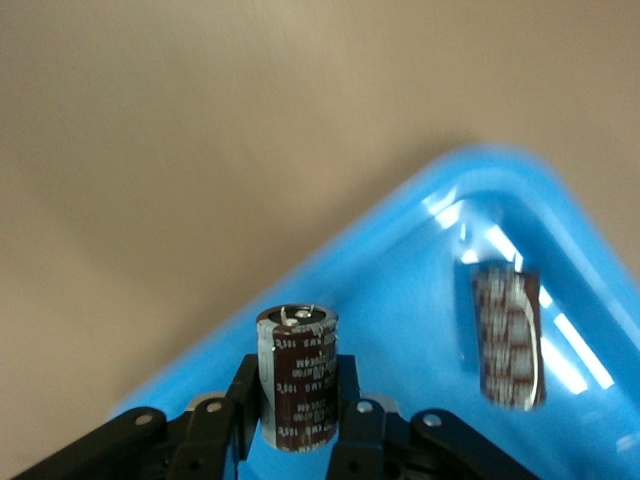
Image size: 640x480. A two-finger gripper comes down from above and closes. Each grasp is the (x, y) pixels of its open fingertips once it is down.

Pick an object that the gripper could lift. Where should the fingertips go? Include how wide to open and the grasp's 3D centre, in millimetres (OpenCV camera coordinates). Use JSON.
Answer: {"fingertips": [[448, 330], [551, 323]], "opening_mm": 48, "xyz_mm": [86, 41, 189]}

